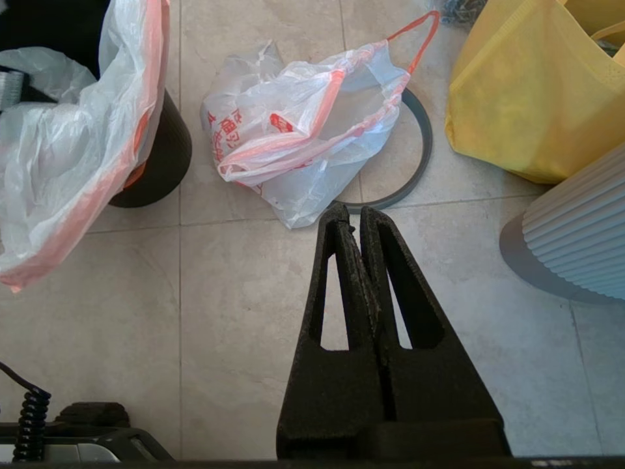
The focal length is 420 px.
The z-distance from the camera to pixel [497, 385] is 617 millimeters.
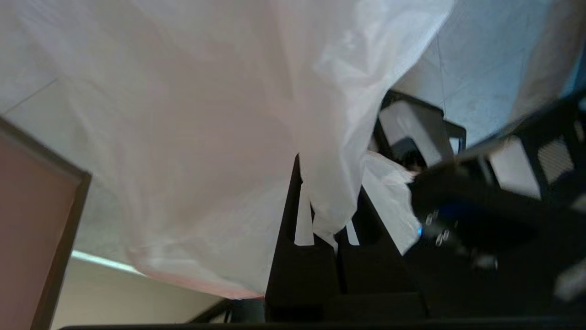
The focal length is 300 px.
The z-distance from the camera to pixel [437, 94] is 861 millimeters.
